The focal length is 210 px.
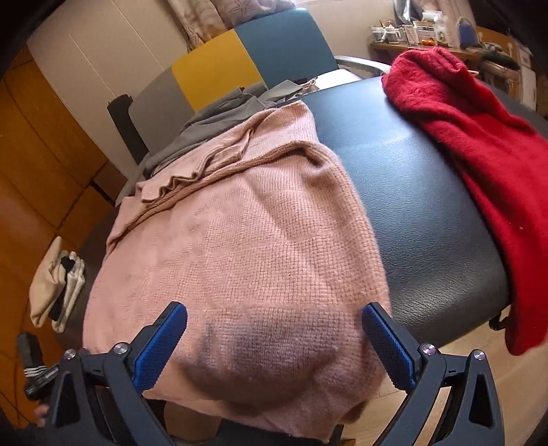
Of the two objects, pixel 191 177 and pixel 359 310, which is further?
pixel 191 177

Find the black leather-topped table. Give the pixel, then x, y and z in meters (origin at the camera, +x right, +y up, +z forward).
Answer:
[421,206], at (0.130, 0.028, 0.149)

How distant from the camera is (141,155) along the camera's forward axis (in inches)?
42.23

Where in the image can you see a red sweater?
[480, 144]

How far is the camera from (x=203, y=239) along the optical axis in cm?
22.0

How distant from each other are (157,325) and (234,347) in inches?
2.82

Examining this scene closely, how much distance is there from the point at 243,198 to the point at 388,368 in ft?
0.700

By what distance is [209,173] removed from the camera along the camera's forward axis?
11.70 inches

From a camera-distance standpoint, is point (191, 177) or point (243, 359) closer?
point (243, 359)

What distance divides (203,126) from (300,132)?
71.8 cm

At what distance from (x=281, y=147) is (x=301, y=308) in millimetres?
197

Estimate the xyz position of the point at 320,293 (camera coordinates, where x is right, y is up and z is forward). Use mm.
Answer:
(32, -37, 137)

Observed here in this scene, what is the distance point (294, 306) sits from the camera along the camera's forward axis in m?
0.139

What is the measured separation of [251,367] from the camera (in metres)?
0.128

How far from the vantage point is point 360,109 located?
0.284m

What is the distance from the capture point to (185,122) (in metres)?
0.913

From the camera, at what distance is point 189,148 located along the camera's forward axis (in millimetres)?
784

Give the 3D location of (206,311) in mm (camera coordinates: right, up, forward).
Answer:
(-59, -63, 168)

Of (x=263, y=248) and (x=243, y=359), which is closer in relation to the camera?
(x=243, y=359)
